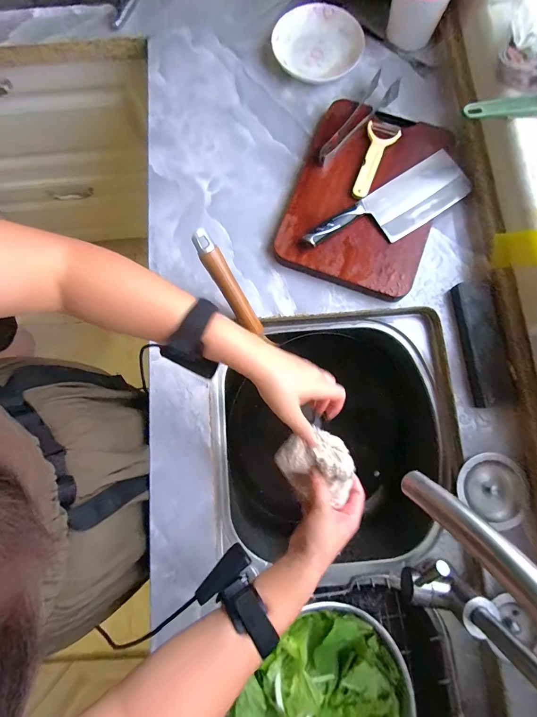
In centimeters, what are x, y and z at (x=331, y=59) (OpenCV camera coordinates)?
(12.4, -59.4, 65.6)

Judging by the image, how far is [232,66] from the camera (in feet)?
2.141

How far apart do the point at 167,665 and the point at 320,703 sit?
0.925 ft

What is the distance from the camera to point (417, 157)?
58.6 cm

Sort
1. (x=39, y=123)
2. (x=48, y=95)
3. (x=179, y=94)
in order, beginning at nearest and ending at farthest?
(x=179, y=94), (x=48, y=95), (x=39, y=123)

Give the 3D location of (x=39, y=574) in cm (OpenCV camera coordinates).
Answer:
(-15.1, 14.2, 21.7)

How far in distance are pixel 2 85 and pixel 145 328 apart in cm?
87.8

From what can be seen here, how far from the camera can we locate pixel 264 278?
0.574 metres

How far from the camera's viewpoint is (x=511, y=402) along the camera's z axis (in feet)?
1.650

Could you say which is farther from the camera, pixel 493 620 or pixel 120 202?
pixel 120 202

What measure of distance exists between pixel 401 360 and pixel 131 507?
576mm

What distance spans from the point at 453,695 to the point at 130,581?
504 mm

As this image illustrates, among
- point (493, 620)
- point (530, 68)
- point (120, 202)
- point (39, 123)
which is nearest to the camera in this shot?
point (493, 620)

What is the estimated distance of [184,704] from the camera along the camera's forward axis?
29.8cm

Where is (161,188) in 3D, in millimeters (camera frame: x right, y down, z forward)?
(-201, -317, 617)

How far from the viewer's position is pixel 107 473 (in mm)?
405

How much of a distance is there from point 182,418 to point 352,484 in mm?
272

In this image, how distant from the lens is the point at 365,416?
2.410 ft

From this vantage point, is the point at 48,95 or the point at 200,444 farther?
the point at 48,95

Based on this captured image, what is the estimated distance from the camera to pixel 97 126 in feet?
2.979

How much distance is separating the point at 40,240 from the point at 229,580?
1.325 ft

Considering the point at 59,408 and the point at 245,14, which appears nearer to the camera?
the point at 59,408

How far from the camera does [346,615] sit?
1.607 ft
